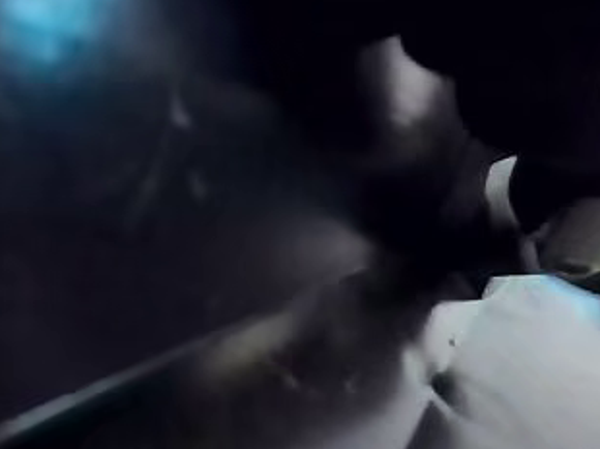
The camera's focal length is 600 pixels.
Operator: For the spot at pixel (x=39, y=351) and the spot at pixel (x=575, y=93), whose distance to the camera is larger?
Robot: the spot at pixel (x=575, y=93)
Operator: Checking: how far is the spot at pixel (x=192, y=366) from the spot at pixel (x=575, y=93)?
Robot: About 54 mm, straight-line.
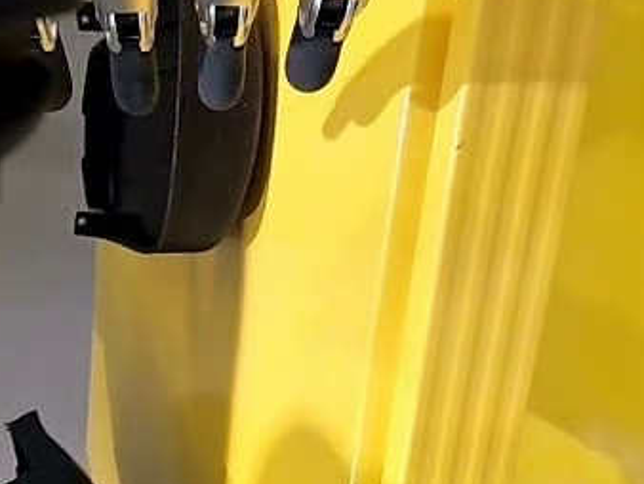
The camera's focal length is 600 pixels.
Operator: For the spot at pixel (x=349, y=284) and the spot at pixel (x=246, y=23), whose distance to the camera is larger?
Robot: the spot at pixel (x=349, y=284)
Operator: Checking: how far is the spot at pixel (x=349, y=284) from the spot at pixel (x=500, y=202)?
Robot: About 53 mm, straight-line.
